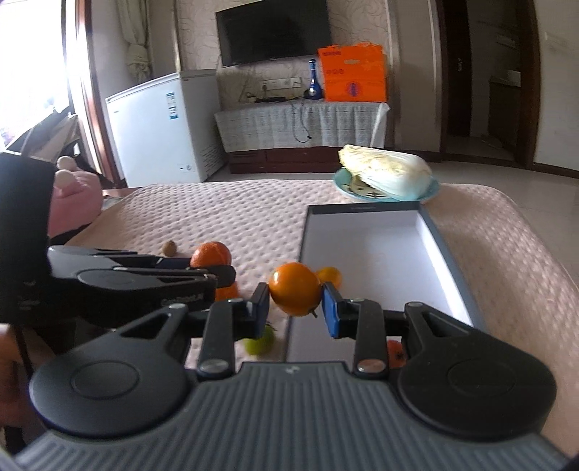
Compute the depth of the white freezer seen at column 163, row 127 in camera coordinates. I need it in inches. 67.9 in
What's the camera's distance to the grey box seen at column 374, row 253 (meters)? 0.349 m
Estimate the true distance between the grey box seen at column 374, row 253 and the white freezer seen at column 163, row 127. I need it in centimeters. 189.1 cm
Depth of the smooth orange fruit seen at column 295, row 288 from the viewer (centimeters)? 13.3 cm
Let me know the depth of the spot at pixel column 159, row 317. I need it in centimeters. 7.7 cm
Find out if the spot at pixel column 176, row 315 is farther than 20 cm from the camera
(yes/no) no
